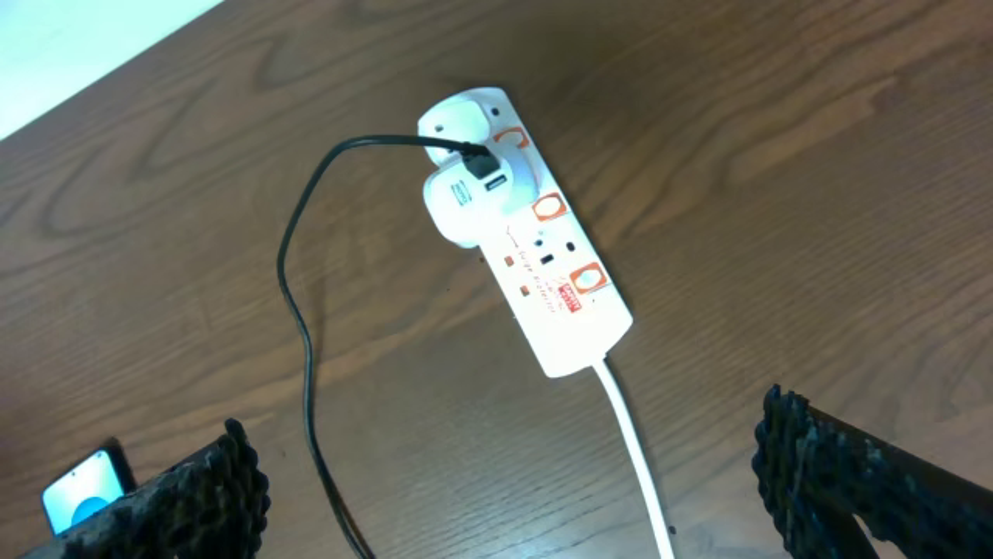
[request] remaining end effector advance to the white adapter at (494, 199)?
[reply] approx. 22.5 centimeters
[request] What's the distance between the gripper's fingertips and the phone at (95, 483)?
[reply] approx. 44.7 centimeters
